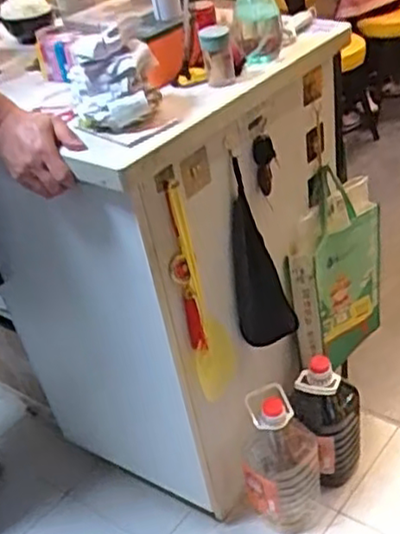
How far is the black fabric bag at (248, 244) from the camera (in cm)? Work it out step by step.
Endpoints: (232, 158), (297, 330)
Physical size: about 34.0 cm
Size in pixels = sqrt((297 - 232)^2 + (330 - 158)^2) = 184 px
Focal length: about 680 px
Depth = focal length * physical size / size in pixels = 680 * 34.0 / 184 = 125.7 cm
